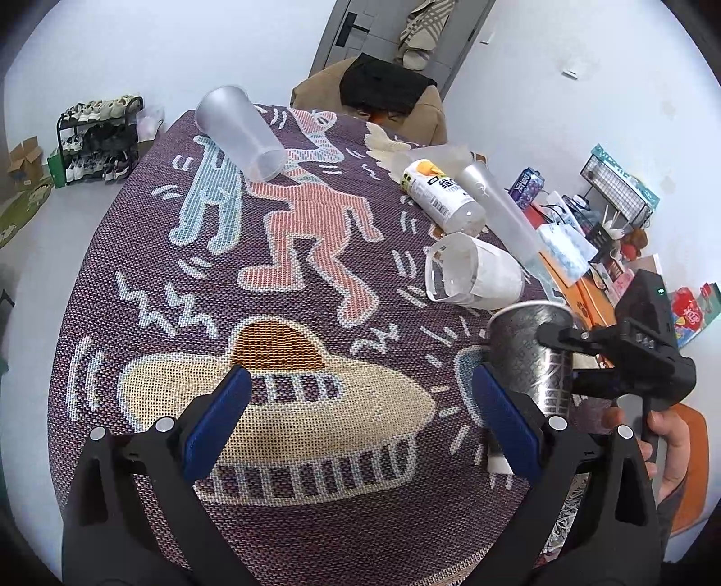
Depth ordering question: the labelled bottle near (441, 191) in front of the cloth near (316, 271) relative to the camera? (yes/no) no
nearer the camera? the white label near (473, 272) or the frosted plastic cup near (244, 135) white label
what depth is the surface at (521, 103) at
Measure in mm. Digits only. 972
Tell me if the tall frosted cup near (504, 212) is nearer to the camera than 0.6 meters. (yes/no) yes
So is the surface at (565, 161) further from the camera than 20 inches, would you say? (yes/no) yes
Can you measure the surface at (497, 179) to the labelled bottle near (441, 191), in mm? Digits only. 1117
